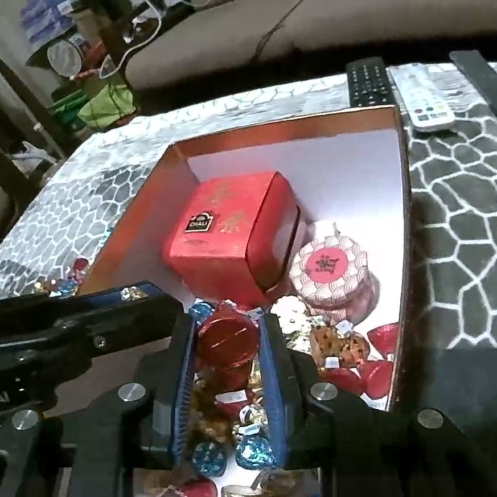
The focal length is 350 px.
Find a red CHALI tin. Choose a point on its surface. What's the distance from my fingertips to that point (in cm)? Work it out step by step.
Where the fingertips would meet: pixel (227, 334), depth ≈ 12.9 cm
Red CHALI tin: pixel (230, 226), depth ≈ 20.7 cm
Forward = object depth − fingertip depth = 20.7 − 12.9 = 7.8 cm
Right of the fingertips ≈ 0.2 cm
Down from the fingertips ≈ -4.3 cm
Straight-line distance = √(forward² + right² + down²) = √(7.8² + 0.2² + (-4.3)²) = 8.9 cm
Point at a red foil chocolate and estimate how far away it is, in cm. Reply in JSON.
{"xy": [228, 339], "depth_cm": 11.7}
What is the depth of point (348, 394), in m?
0.076
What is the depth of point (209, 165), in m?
0.255
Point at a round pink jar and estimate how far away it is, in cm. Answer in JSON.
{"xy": [333, 269], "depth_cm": 18.5}
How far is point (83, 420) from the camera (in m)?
0.067
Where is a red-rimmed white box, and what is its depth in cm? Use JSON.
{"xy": [279, 127], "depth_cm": 21.2}
